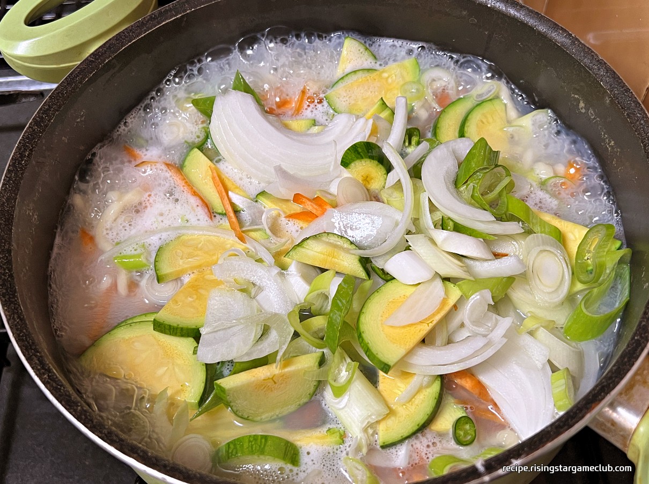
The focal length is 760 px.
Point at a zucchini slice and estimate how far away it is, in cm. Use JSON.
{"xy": [148, 360], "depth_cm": 31.4}
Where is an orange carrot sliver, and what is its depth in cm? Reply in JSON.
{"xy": [226, 204], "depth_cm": 35.1}
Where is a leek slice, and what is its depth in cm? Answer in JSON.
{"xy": [599, 307], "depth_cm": 31.4}
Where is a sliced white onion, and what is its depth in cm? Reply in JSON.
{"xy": [277, 139], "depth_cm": 35.8}
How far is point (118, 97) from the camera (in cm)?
37.3
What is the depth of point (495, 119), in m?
0.373
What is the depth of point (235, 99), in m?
0.368
